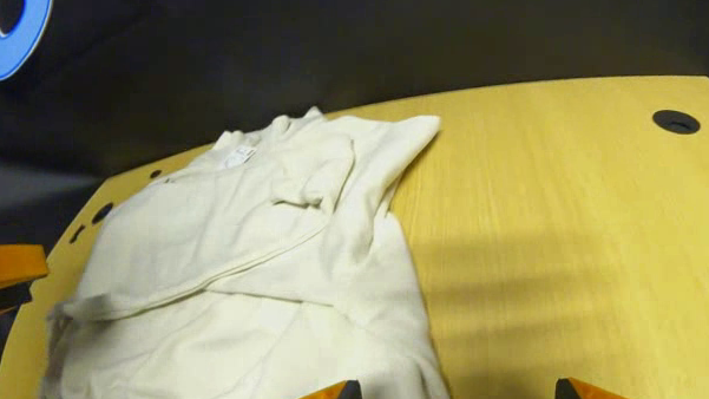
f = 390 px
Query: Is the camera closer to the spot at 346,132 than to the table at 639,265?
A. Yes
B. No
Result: B
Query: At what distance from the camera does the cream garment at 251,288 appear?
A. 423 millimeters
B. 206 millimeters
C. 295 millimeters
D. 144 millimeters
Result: C
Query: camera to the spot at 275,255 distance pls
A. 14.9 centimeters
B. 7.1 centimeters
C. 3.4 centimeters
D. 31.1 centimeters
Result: D
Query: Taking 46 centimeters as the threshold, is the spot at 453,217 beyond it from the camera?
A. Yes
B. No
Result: B
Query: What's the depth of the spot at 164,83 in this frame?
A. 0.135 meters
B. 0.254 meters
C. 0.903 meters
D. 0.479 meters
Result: D
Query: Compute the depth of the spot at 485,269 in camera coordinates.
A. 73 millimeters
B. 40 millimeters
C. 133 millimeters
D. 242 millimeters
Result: D
